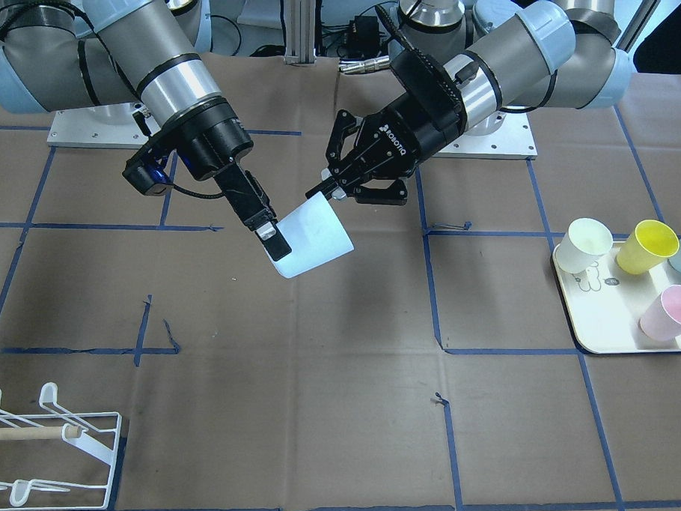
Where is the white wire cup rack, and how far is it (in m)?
(55, 458), 0.752 m
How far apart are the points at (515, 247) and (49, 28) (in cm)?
80.3
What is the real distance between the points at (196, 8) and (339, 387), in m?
0.70
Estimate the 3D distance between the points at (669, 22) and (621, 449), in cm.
217.3
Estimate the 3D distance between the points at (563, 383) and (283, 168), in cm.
64.2
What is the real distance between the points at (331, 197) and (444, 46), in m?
0.52
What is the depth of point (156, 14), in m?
0.51
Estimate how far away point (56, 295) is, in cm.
88.3
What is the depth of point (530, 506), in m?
0.75
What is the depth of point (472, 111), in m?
0.56
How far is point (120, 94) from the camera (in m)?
0.62
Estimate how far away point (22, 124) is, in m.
1.07
